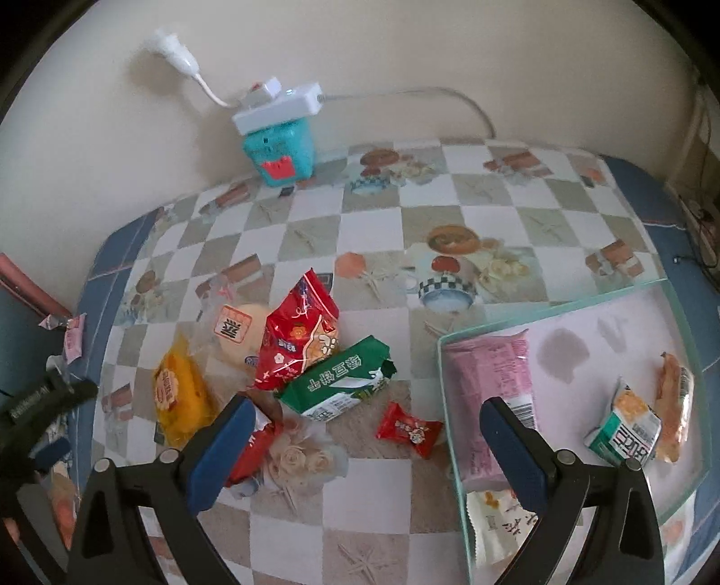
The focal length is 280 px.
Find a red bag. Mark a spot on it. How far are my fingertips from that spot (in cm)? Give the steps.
Where the fingertips would meet: at (367, 392), depth ~ 12.9 cm
Red bag: at (299, 333), depth ~ 18.1 cm
Forward = object depth - fingertip depth = 18.1 - 12.9 = 5.2 cm
Right of the fingertips ~ -4.5 cm
Down from the fingertips ~ -2.6 cm
Total distance = sqrt(forward**2 + right**2 + down**2) = sqrt(5.2**2 + (-4.5)**2 + (-2.6)**2) = 7.4 cm
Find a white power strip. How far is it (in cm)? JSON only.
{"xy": [279, 105], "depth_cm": 24.2}
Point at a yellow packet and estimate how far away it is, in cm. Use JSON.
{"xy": [179, 396], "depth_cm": 18.9}
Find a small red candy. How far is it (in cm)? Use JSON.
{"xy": [409, 429], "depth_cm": 17.8}
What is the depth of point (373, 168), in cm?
32.9
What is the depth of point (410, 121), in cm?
32.2
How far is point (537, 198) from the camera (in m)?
0.265
